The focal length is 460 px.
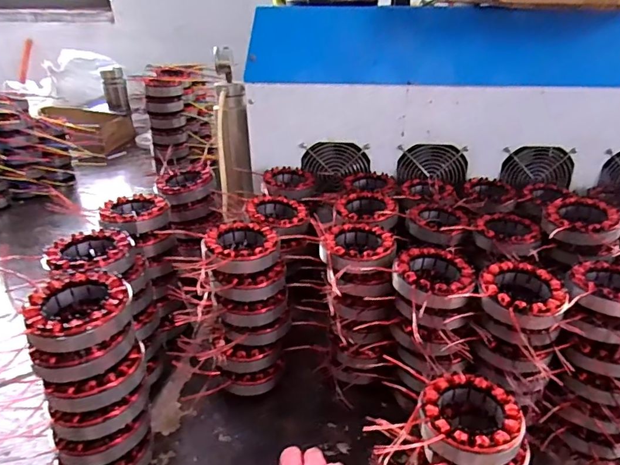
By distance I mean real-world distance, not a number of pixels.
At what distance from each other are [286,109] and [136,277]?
35.8 centimetres

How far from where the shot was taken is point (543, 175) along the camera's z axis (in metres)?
0.729

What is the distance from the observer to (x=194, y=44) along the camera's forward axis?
2.185m

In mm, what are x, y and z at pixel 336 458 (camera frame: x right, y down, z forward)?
(30, 243, 495)

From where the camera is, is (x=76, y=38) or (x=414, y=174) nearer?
(x=414, y=174)

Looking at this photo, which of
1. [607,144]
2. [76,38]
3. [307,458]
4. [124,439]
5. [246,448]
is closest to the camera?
[307,458]

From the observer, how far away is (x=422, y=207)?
645mm

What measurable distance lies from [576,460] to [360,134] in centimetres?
52.2

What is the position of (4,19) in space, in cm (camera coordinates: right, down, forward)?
(-129.0, -90.2, 203.2)

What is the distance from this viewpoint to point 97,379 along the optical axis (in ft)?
1.386

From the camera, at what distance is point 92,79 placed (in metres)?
1.669

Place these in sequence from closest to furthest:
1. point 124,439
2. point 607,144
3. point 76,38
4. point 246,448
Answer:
point 124,439
point 246,448
point 607,144
point 76,38

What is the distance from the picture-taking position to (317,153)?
75.9 cm

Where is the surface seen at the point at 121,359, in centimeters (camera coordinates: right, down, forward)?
(-17.3, 11.8, 43.7)

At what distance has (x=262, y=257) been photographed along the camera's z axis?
0.533 m

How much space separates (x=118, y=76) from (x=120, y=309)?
4.472ft

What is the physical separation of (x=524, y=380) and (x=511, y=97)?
0.425 metres

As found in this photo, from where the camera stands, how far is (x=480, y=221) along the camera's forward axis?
595 millimetres

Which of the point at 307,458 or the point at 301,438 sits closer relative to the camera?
the point at 307,458

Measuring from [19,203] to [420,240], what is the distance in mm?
945

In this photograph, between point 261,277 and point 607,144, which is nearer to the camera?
point 261,277

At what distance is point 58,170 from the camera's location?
117.5 centimetres

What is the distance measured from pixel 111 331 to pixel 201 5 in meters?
2.038
